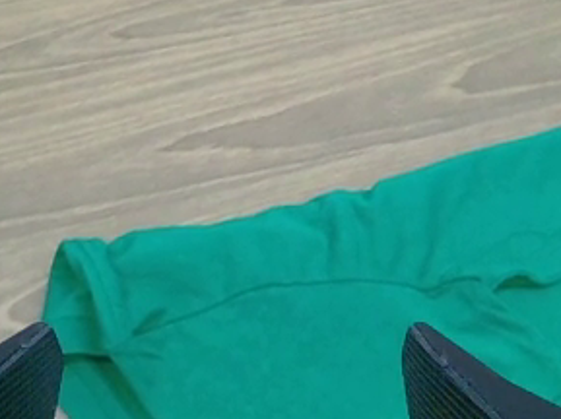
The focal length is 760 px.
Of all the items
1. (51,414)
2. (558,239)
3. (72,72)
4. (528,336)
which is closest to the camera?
(51,414)

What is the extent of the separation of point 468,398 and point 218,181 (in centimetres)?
33.9

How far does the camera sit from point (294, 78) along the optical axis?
48.1 cm

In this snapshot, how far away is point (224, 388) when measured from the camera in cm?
37.0

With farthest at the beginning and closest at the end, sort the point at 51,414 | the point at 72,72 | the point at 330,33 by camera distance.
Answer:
the point at 330,33 → the point at 72,72 → the point at 51,414

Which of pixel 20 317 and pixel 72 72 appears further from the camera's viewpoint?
pixel 72 72

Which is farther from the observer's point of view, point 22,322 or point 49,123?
point 49,123

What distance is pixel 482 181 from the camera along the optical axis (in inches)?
17.65

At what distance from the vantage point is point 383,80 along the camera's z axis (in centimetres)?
48.7

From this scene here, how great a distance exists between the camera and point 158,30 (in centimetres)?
49.0

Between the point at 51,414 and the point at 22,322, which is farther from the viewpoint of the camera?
the point at 22,322

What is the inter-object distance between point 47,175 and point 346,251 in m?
0.173

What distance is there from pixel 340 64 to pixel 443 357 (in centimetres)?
38.5

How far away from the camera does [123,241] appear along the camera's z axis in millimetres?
406

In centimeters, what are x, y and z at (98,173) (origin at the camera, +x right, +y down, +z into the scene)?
(-10.4, -2.0, 43.2)

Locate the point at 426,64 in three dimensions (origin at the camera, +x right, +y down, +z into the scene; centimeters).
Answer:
(9.3, -9.3, 49.7)

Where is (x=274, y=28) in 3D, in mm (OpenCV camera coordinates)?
(-4, -118, 500)

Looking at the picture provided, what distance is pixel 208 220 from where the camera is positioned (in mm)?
423

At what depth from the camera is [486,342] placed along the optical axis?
0.399 m

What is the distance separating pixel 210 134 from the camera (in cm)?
45.3

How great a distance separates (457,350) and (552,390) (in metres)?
0.293

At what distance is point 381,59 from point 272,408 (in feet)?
0.793

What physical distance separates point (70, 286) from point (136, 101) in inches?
5.02
